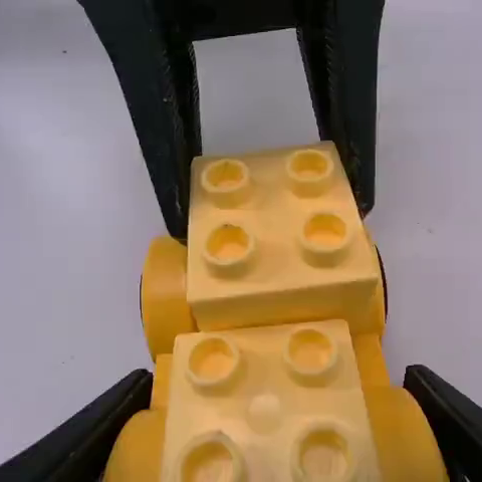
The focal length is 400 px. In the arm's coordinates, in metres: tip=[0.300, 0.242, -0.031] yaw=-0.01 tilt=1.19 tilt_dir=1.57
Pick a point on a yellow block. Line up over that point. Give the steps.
Yellow block: at (167, 316)
Going straight down, the gripper lands at: (281, 390)
Offset right in the picture ≈ -0.024 m
Offset up in the picture ≈ 0.009 m
Picture right, in the arm's axes = (cos(yaw), sin(yaw)) = (cos(-0.01), sin(-0.01)) = (1.000, -0.010)
Picture up, in the arm's axes = (-sin(yaw), cos(yaw)) = (0.010, 1.000)
Move = offset right × picture right + offset up × picture up = -0.024 × (1.000, -0.010) + 0.009 × (0.010, 1.000) = (-0.024, 0.009) m
New position = tip + move = (0.300, 0.242) + (-0.024, 0.009) = (0.276, 0.251) m
Length of the move = √((-0.024)² + 0.009²) = 0.026 m
Lined up before moving (within 0.02 m)? 0.026 ≥ 0.02, so no
